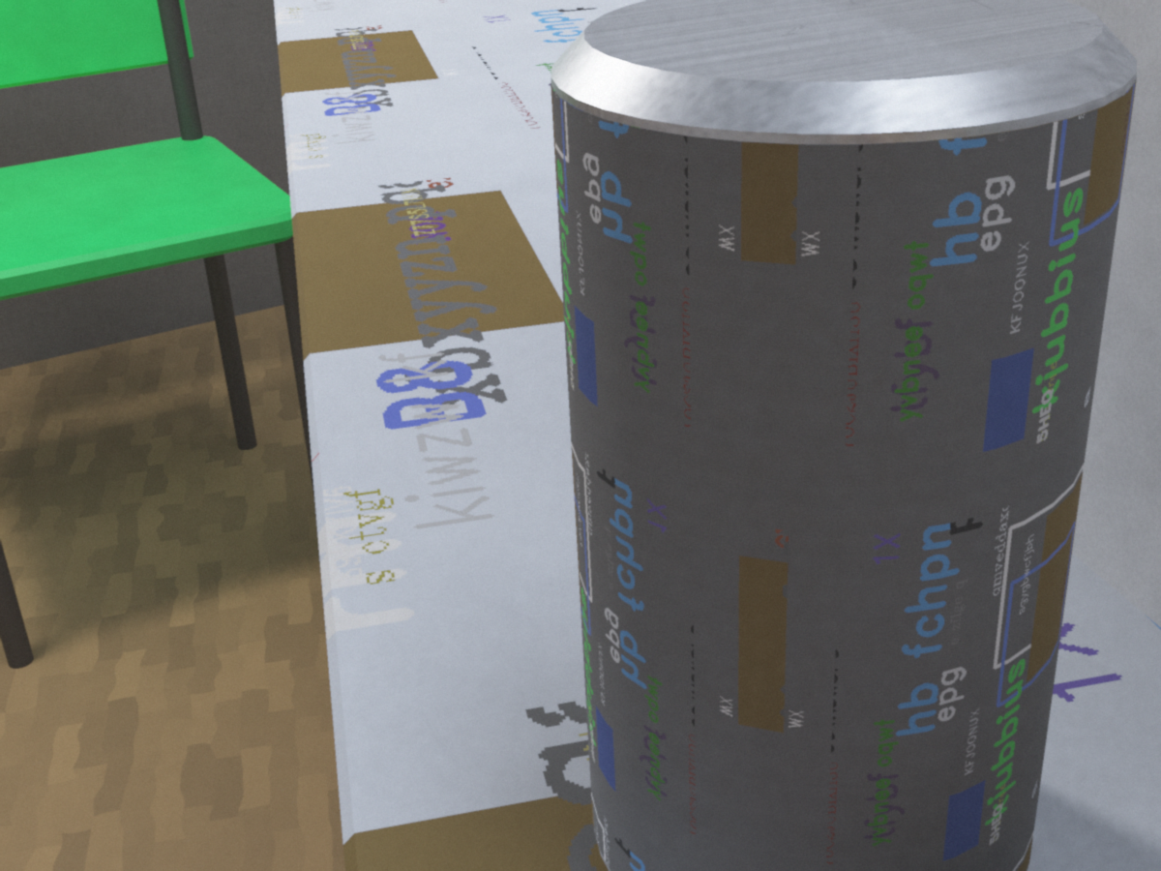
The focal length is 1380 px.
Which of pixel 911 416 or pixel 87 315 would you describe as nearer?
pixel 911 416

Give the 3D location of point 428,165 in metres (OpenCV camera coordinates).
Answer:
(-0.061, -0.108, 0.552)

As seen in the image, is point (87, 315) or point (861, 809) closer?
point (861, 809)

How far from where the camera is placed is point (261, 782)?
137.4cm

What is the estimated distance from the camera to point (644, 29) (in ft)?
0.525

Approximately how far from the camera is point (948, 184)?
134 millimetres

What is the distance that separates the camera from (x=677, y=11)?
0.169 meters

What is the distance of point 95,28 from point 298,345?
50.7 centimetres

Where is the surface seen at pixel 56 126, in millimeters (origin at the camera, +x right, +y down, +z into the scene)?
(-845, -499, 2223)

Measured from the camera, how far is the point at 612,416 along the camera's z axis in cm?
16.1

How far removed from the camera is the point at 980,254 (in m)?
0.138

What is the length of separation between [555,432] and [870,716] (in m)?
0.183

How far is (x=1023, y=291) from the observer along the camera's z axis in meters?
0.142

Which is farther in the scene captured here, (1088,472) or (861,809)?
(1088,472)

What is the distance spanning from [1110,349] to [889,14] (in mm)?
118

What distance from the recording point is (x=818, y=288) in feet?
0.455

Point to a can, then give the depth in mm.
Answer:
(830,415), 145 mm

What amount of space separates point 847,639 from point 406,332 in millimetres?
260
